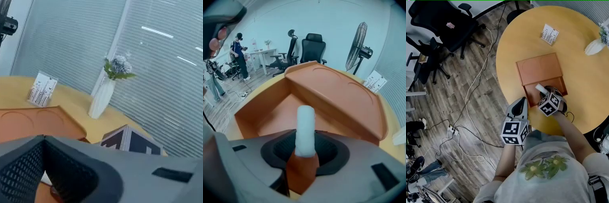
Work out how much farther the spot at (28,96) lies from the camera than the box at (23,123) does. I need it in centimeters. Roughly is fine. Leave out the unit.
Answer:
21
What is the distance between the camera and the spot at (133,95)? I need it in centimeters. Roughly is fine. Leave out the unit.
Answer:
99
Answer this for the image: the spot at (22,104) closer to the camera than the spot at (15,35)? (yes/no)
Answer:
Yes
How much distance separates the camera from the spot at (77,10)? I need it in centimeters. Roughly is fine. Leave out the unit.
Answer:
96
Camera-to-spot at (69,68) range? I need it in centimeters. Roughly is fine. Leave out the unit.
Answer:
109
